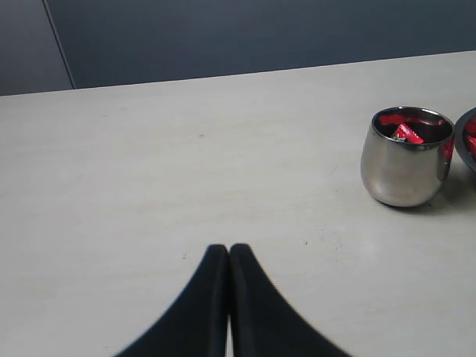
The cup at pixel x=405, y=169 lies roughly 0.29 m from the fingertips.
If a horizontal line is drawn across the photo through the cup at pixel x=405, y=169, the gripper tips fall below it.
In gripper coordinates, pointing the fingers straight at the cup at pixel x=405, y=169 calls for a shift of 0.16 m to the right and 0.05 m down.
